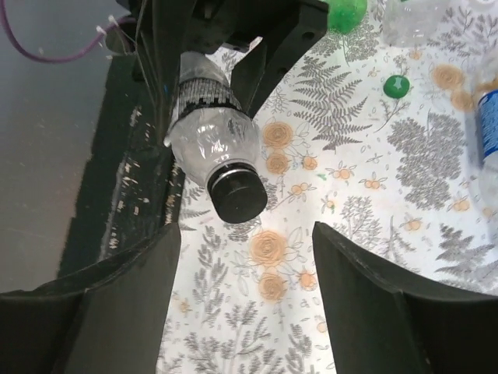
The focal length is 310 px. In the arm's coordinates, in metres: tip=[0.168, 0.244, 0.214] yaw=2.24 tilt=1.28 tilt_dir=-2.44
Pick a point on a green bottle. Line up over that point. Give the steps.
Green bottle: pixel (346, 13)
Going straight down, the gripper lands at: (265, 281)
Offset right in the picture ≈ 0.120 m
Offset up in the picture ≈ 0.348 m
Picture right, in the arm's axes = (cos(yaw), sin(yaw)) = (cos(2.24), sin(2.24)) = (-0.620, 0.784)
Picture up, in the arm's axes = (-sin(yaw), cos(yaw)) = (-0.784, -0.620)
Move = offset right · picture right + offset up · picture up = 0.120 · (-0.620, 0.784) + 0.348 · (-0.784, -0.620) = (-0.347, -0.122) m
New position = tip + move = (0.168, 0.244) + (-0.347, -0.122) = (-0.179, 0.122) m
Length of the move = √((-0.347)² + (-0.122)²) = 0.368 m
Lined up before the move (within 0.02 m)? 0.368 ≥ 0.02, so no
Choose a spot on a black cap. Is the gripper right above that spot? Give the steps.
Black cap: pixel (236, 188)
Going straight down, the gripper lands at: (265, 281)
Offset right in the picture ≈ -0.005 m
Offset up in the picture ≈ 0.022 m
Picture right, in the arm's axes = (cos(yaw), sin(yaw)) = (cos(2.24), sin(2.24)) = (-0.620, 0.784)
Picture up, in the arm's axes = (-sin(yaw), cos(yaw)) = (-0.784, -0.620)
Move = offset right · picture right + offset up · picture up = -0.005 · (-0.620, 0.784) + 0.022 · (-0.784, -0.620) = (-0.014, -0.018) m
New position = tip + move = (0.168, 0.244) + (-0.014, -0.018) = (0.154, 0.226) m
Length of the move = √((-0.014)² + (-0.018)²) = 0.023 m
Lined up (within 0.02 m)? 0.023 ≥ 0.02, so no
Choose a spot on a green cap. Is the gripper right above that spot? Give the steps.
Green cap: pixel (397, 86)
Going straight down, the gripper lands at: (265, 281)
Offset right in the picture ≈ 0.173 m
Offset up in the picture ≈ 0.236 m
Picture right, in the arm's axes = (cos(yaw), sin(yaw)) = (cos(2.24), sin(2.24)) = (-0.620, 0.784)
Picture up, in the arm's axes = (-sin(yaw), cos(yaw)) = (-0.784, -0.620)
Move = offset right · picture right + offset up · picture up = 0.173 · (-0.620, 0.784) + 0.236 · (-0.784, -0.620) = (-0.292, -0.011) m
New position = tip + move = (0.168, 0.244) + (-0.292, -0.011) = (-0.124, 0.233) m
Length of the move = √((-0.292)² + (-0.011)²) = 0.292 m
Lined up (within 0.02 m)? 0.292 ≥ 0.02, so no
